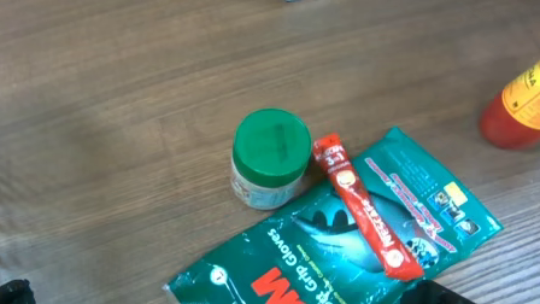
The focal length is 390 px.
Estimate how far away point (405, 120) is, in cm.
43.6
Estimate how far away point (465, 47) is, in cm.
48.5
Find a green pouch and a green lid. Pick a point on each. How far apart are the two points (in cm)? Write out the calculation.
Green pouch: pixel (285, 298), depth ≈ 33.4 cm
Green lid: pixel (270, 148), depth ≈ 32.4 cm
Offset across the image ≈ 12.8 cm
Depth offset = 33.4 − 32.4 = 1.0 cm
Straight-line distance = √(offset across the image² + depth offset²) = √(12.8² + 1.0²) = 12.8 cm
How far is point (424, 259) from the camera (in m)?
0.352
